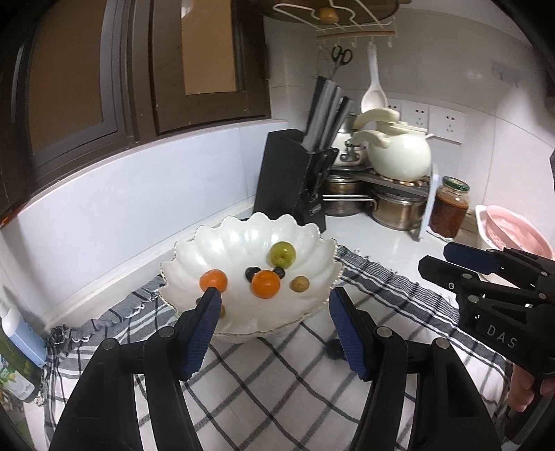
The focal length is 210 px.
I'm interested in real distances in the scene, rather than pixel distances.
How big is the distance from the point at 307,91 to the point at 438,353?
0.699 meters

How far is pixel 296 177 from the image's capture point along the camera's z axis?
383mm

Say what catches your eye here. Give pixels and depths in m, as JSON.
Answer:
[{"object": "white scalloped bowl", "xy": [242, 239], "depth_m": 0.432}, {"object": "green fruit", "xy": [281, 254], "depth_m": 0.365}, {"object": "checked cloth", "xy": [277, 375], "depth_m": 0.224}, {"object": "small tan fruit", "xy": [300, 283], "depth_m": 0.323}, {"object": "dark grape", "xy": [334, 347], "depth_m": 0.232}]

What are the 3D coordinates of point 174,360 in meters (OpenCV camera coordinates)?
(-0.037, 0.045, 0.062)

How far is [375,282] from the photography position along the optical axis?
34.4 centimetres

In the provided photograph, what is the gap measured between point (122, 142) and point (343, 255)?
540mm

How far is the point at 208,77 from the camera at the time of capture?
1.336ft

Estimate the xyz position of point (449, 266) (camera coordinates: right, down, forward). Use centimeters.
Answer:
(12.2, 2.1, 11.2)

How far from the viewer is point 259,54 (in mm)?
458

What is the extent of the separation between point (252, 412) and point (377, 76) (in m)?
0.689

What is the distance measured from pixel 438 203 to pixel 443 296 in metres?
0.259

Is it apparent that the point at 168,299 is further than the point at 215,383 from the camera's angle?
Yes

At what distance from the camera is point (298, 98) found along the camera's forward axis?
541 millimetres

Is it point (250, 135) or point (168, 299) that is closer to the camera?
point (168, 299)

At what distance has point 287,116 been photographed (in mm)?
561

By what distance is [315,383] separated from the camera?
8.24 inches

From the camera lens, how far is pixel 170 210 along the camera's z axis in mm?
391

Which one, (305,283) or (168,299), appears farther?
(305,283)
